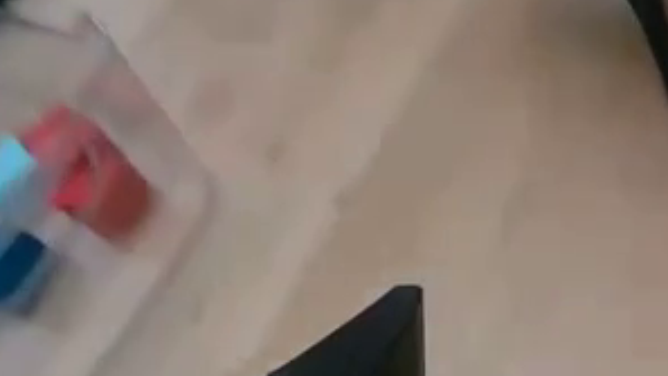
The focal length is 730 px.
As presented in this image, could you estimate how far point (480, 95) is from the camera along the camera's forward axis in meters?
0.373

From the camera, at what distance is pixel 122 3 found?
500mm

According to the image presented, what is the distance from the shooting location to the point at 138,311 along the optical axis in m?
0.377

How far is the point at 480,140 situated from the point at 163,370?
0.601 feet

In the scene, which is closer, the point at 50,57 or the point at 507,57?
the point at 507,57

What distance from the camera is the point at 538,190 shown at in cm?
33.5

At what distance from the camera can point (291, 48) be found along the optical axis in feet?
1.419

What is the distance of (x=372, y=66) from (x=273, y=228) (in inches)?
4.13

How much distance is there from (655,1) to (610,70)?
47 mm

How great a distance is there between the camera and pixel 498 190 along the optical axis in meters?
0.342

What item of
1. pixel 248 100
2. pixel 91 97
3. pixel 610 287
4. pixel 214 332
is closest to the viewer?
pixel 610 287

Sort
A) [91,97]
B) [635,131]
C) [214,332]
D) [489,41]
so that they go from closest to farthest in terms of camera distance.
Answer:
[635,131] < [214,332] < [489,41] < [91,97]

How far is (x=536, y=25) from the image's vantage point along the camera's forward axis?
0.383m

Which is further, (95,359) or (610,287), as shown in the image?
(95,359)

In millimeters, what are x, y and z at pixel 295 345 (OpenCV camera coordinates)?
(-16, 71, 339)

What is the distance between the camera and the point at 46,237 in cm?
42.0

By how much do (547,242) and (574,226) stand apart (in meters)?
0.015

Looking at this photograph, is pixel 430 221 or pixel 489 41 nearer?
pixel 430 221

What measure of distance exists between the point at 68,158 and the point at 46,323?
0.269 feet

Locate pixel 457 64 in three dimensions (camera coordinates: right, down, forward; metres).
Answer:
(0.067, -0.066, 0.387)

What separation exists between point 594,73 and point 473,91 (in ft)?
0.208

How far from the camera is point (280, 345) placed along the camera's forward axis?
13.46 inches

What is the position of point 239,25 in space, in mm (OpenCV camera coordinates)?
(-53, -96, 456)
